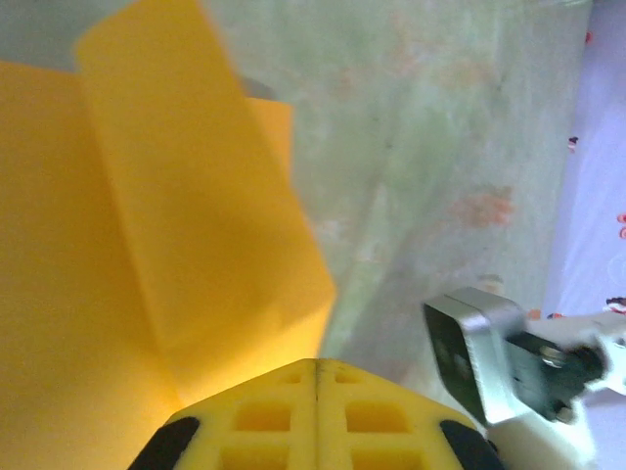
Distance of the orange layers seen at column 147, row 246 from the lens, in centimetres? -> 9.6cm.
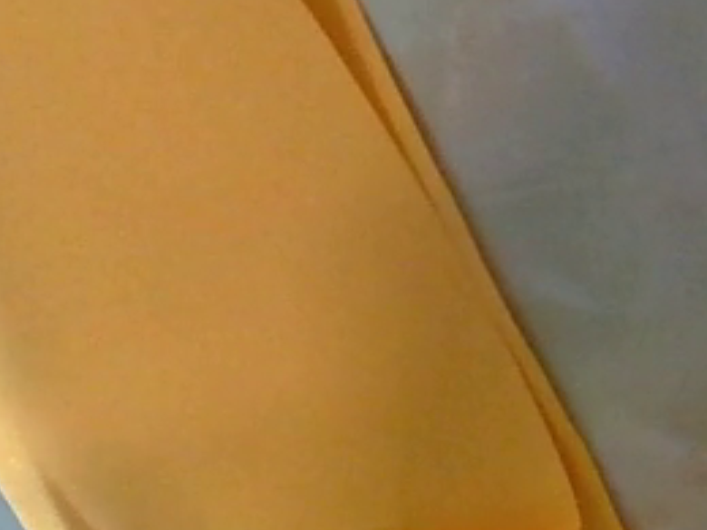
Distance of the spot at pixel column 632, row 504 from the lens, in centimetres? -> 7.0cm.
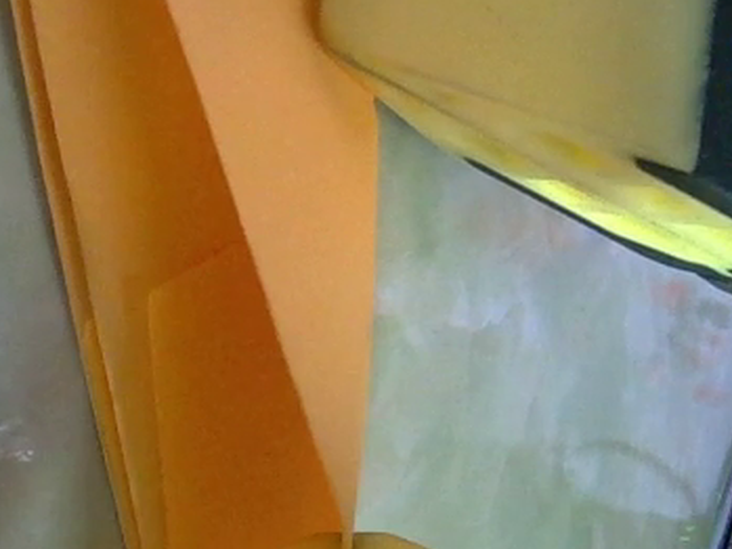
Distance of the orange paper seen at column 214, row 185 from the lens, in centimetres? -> 8.1cm.
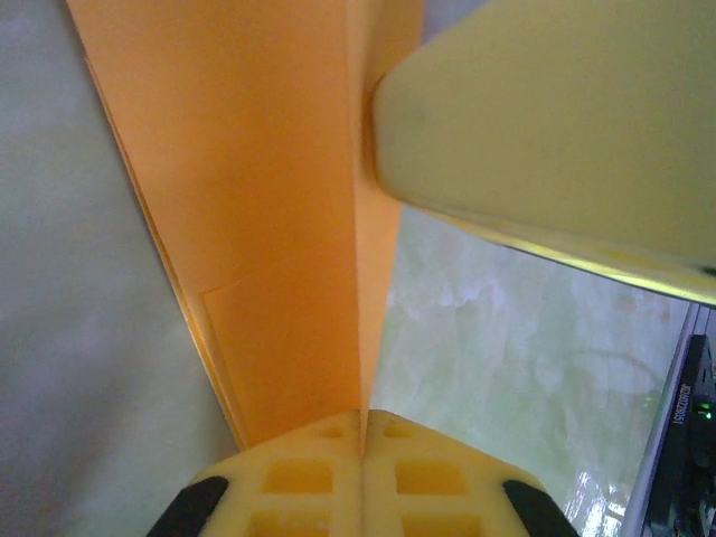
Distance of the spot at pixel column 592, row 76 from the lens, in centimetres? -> 3.9cm.
